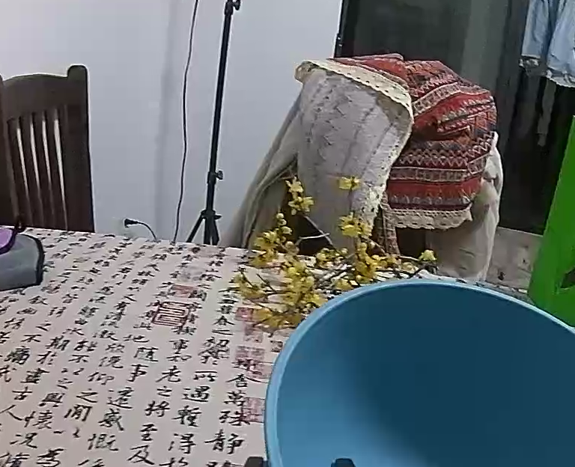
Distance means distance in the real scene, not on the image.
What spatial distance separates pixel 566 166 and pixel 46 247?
749 mm

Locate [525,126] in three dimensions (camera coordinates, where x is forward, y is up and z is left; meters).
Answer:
(2.999, 0.658, -1.356)

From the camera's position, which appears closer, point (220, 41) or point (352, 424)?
point (352, 424)

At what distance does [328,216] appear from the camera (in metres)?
1.21

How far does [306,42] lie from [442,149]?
0.93m

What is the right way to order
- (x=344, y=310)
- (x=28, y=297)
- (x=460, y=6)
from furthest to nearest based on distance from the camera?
(x=460, y=6) → (x=28, y=297) → (x=344, y=310)

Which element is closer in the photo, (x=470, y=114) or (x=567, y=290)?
(x=567, y=290)

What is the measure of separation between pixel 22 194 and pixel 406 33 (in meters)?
1.63

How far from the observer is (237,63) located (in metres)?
1.90

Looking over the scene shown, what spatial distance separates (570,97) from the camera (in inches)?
119.33

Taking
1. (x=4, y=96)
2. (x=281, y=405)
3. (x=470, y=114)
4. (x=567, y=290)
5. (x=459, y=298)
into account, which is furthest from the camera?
(x=470, y=114)

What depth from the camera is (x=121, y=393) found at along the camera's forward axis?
1.467 ft

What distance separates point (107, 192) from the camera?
161.5 centimetres

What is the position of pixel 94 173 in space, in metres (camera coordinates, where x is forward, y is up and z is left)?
(1.493, 0.180, 0.532)

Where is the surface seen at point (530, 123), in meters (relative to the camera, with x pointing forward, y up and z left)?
(2.976, 0.674, -1.375)

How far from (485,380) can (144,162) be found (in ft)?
6.01

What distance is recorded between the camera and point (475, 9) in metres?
2.06

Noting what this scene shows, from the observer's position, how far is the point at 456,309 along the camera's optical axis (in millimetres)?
225

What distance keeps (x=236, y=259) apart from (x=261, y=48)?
1.32m

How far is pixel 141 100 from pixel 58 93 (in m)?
0.67

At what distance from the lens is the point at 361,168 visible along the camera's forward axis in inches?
45.01

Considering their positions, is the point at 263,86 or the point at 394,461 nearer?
the point at 394,461

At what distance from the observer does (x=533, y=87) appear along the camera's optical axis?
9.155 ft
